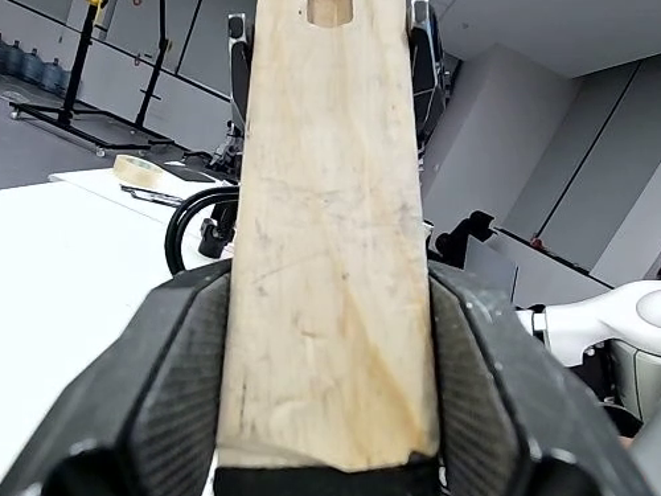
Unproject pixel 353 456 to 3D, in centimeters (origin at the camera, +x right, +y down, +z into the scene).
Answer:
(0.4, 3.7, 7.1)

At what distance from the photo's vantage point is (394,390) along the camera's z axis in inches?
2.94

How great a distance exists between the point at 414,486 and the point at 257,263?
0.05 metres

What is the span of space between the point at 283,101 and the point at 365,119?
20 millimetres

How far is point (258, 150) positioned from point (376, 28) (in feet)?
0.16

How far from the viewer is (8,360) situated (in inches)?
15.45

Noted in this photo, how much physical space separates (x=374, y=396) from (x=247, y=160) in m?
0.06

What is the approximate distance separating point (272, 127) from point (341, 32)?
0.03m

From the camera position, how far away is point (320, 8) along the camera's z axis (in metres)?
0.12

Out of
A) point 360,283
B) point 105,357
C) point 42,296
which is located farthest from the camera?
point 42,296

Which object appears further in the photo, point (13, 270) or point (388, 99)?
point (13, 270)

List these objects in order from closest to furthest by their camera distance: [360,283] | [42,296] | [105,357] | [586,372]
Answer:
[105,357] → [360,283] → [586,372] → [42,296]

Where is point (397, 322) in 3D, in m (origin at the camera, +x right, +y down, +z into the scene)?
(0.013, 0.015, 0.080)

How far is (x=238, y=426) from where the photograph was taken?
73 mm

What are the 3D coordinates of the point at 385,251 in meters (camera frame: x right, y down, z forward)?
(0.012, 0.001, 0.085)

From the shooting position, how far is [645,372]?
0.884 ft

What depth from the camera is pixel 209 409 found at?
73mm

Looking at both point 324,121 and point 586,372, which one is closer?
point 324,121

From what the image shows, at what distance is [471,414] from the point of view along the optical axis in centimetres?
6.2

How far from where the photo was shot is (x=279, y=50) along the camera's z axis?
4.05 inches

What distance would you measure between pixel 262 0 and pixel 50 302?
522 millimetres

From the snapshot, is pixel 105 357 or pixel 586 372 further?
pixel 586 372

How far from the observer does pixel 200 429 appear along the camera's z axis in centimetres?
6.9
